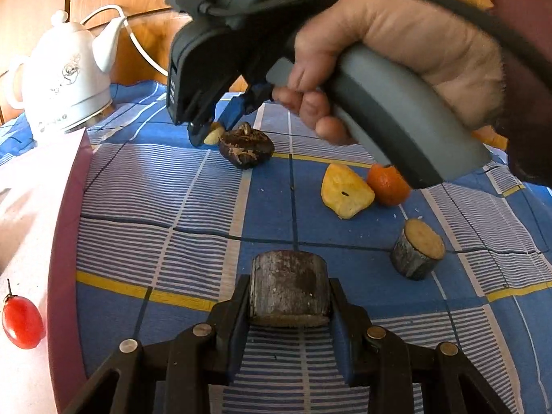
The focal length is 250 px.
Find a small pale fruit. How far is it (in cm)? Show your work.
Pixel: (347, 193)
Opposite edges: (324, 174), (363, 208)
Apparent span = √((363 - 324)² + (208 - 174)²) = 52 px
Actual span ≈ 3.7 cm
Distance = focal length × actual span / apparent span = 250 × 3.7 / 52 = 17.8 cm
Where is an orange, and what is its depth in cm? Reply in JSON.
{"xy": [387, 182], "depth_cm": 17.7}
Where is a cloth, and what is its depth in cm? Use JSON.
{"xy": [174, 222], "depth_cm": 14.6}
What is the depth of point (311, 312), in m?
0.09
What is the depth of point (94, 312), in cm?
9.0
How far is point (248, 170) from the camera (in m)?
0.20
